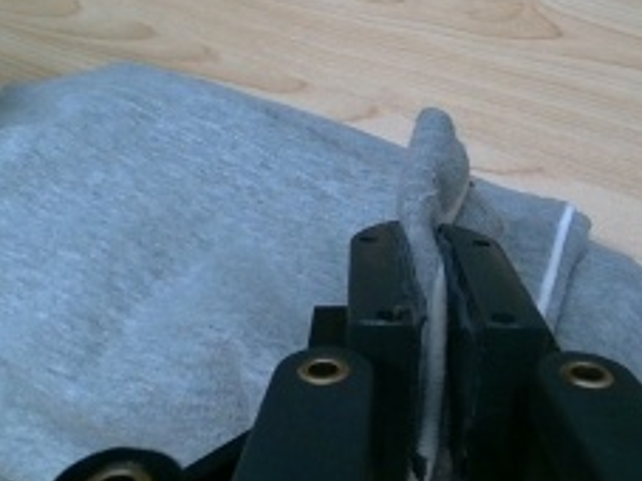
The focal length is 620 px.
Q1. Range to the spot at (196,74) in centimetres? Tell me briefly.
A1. Around 26.2 cm.

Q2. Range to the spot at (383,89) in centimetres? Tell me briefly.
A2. Around 23.5 cm.

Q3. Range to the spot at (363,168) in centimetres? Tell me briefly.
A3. Around 18.6 cm.

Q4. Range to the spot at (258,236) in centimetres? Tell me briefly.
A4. Around 18.4 cm.

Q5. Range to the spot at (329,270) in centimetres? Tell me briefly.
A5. Around 17.1 cm.

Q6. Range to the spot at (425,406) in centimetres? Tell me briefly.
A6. Around 9.2 cm.

